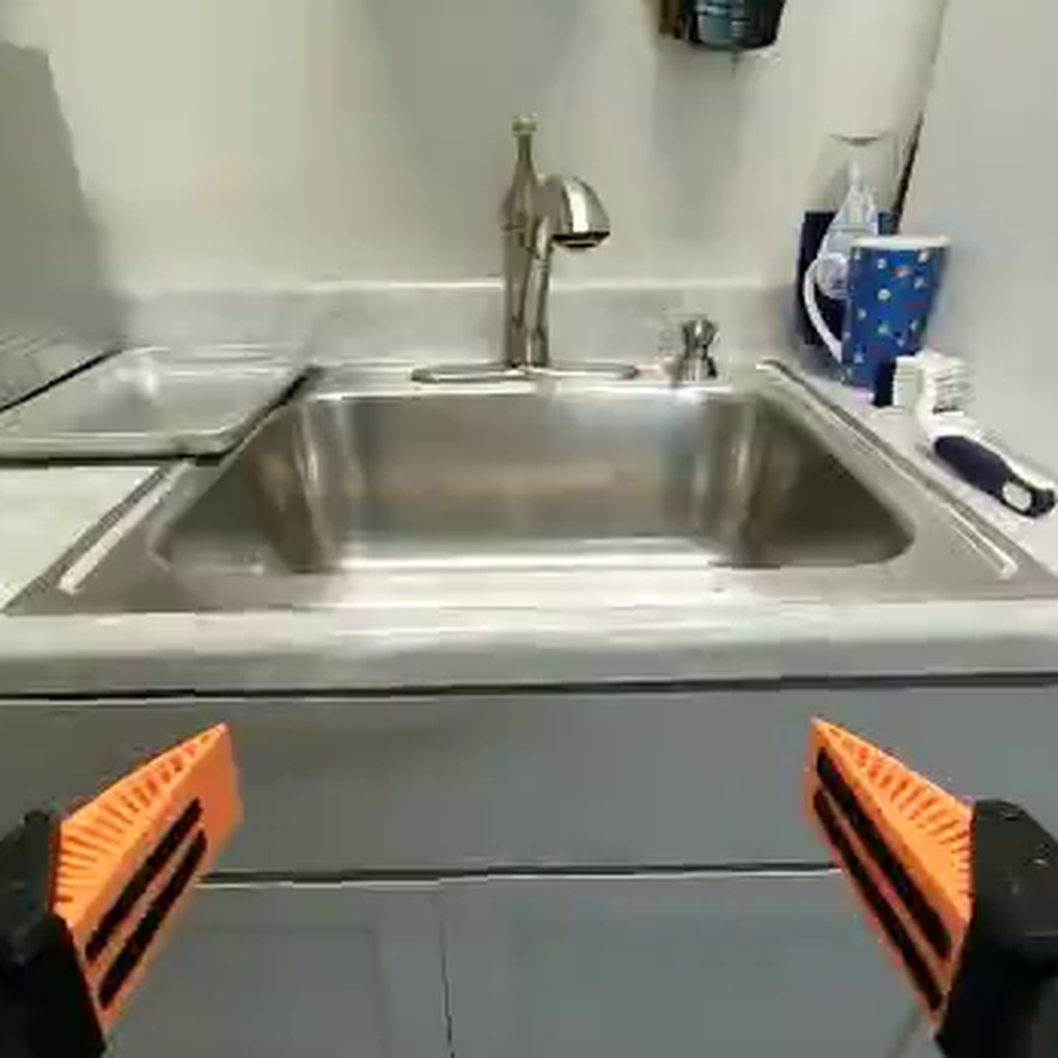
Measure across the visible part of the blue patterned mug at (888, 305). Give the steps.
True span ≈ 8.6 cm
Endpoints: (847, 278), (924, 328)
Span in the image = √((924 − 847)² + (328 − 278)²) = 92 px
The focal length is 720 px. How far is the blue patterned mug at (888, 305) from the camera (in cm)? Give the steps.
Depth = focal length × true span / span in the image = 720 × 8.6 / 92 = 67.3 cm
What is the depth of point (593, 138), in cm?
76.9
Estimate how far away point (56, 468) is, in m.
0.572
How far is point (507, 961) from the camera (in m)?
0.487
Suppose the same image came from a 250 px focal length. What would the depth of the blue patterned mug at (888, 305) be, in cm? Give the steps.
Depth = focal length × true span / span in the image = 250 × 8.6 / 92 = 23.4 cm
